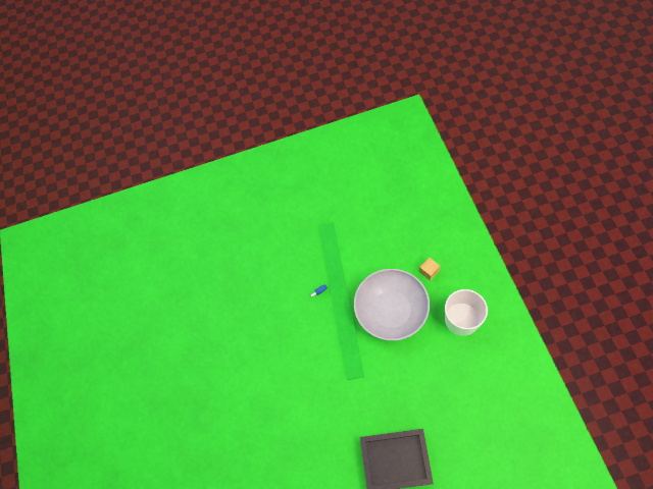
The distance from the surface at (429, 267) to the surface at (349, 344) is 186 mm.
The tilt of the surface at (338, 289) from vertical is 90 deg.
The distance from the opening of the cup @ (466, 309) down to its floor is 52 mm.
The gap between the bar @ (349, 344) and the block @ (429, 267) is 127 mm.
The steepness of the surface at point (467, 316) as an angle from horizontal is 0 deg.
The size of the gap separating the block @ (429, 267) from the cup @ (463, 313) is 53 mm.
